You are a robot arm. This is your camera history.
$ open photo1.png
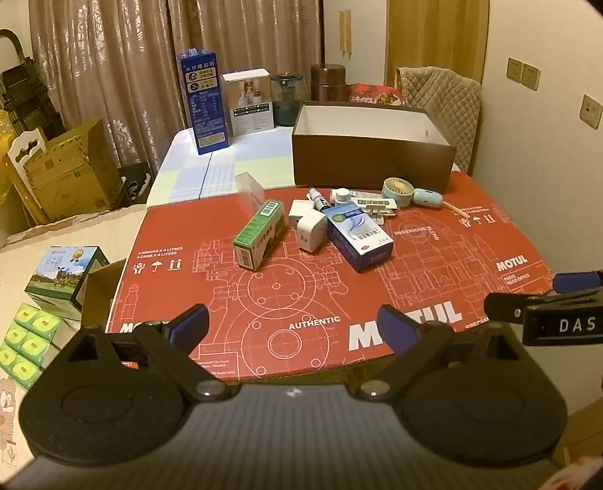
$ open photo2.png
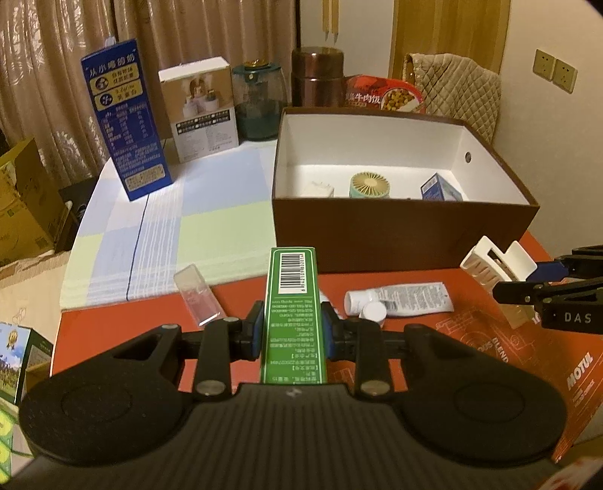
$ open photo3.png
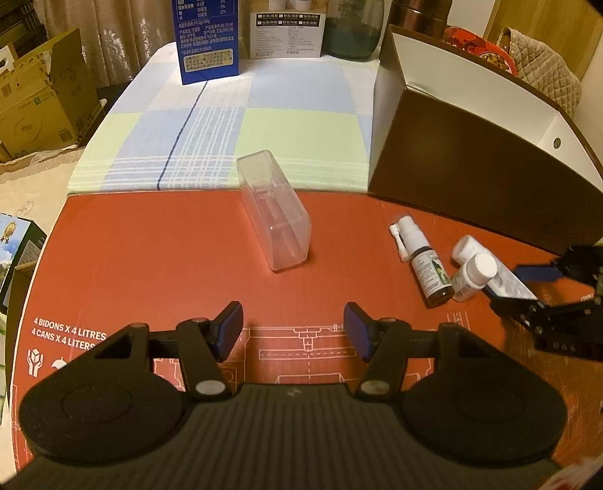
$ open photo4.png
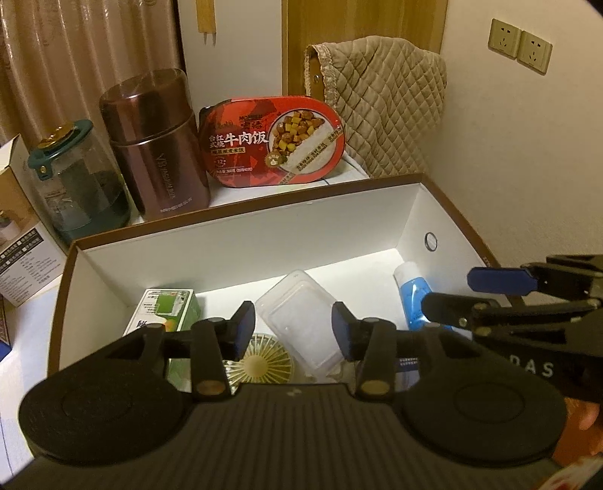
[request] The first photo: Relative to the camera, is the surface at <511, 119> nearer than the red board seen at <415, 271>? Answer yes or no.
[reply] No.
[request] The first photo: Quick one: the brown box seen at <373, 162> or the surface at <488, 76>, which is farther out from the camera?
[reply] It would be the surface at <488, 76>.
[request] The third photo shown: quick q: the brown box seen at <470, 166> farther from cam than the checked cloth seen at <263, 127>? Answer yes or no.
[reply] No.
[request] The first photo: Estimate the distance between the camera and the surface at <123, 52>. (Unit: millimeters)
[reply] Depth: 1189 mm.
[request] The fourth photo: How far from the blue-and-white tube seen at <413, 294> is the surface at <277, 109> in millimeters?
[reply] Roughly 287 mm in a straight line.
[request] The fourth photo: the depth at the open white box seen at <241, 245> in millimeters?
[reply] Looks like 254 mm.
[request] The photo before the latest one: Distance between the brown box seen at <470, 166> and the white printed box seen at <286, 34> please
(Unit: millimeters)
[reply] My estimate is 381 mm.
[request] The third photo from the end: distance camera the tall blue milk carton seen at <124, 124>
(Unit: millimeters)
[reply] The depth is 362 mm.
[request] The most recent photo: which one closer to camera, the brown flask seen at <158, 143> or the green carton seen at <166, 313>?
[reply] I'd say the green carton.
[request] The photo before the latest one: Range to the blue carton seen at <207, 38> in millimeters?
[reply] Roughly 311 mm from the viewpoint.
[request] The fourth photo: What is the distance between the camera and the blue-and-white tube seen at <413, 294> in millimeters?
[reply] Depth: 269 mm.
